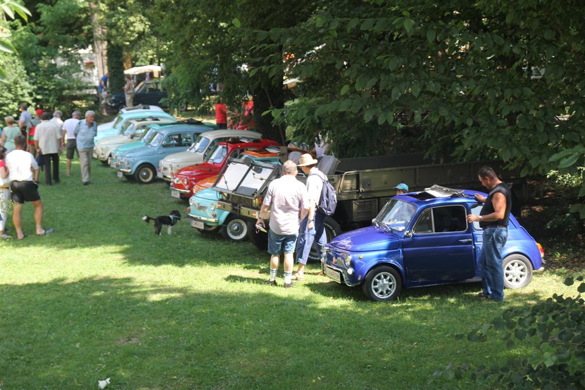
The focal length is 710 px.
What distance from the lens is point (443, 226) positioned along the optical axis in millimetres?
9812

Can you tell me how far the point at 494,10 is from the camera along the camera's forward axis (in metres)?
7.47

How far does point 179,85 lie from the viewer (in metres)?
27.1

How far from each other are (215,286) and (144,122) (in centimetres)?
1500

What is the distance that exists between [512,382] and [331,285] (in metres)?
5.91

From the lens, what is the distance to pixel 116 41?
36.9 meters

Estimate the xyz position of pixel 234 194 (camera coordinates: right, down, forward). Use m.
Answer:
(-1.03, -0.01, 12.53)

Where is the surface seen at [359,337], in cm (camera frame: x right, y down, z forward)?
(76, 163, 812)

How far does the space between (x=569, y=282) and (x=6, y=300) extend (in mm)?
7732

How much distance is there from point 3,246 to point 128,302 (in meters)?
4.81

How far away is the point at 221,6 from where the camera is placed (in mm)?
18156

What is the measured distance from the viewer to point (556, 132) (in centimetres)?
580

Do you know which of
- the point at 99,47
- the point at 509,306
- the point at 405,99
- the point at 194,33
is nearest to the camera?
the point at 405,99

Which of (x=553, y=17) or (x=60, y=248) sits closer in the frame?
(x=553, y=17)

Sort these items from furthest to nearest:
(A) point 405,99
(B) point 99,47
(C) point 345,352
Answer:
(B) point 99,47 > (C) point 345,352 > (A) point 405,99

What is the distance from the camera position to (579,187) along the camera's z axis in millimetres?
12570

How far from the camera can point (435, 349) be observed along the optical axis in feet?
25.5

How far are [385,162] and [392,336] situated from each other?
6.84 metres

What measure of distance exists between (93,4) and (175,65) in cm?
1681

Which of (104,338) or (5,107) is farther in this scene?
(5,107)

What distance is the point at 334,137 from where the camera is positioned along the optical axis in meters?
15.2

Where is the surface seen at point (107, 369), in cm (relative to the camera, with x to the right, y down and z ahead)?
(-190, 179, 725)

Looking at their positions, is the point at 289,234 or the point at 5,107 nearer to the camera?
the point at 289,234
